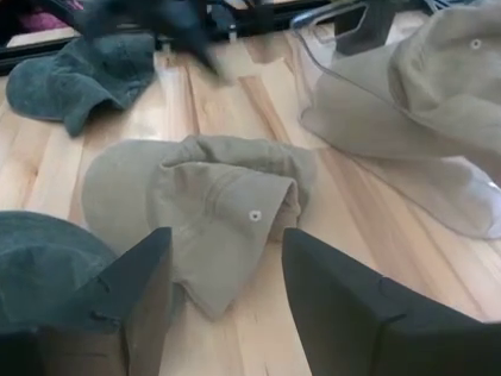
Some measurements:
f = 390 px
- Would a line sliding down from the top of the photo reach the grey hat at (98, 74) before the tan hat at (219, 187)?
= yes
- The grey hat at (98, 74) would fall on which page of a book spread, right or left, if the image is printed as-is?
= left
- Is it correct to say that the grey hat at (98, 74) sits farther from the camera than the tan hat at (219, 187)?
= yes
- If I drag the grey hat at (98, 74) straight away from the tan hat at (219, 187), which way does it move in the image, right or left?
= left
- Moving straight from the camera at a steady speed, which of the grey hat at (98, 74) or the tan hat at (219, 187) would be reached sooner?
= the tan hat
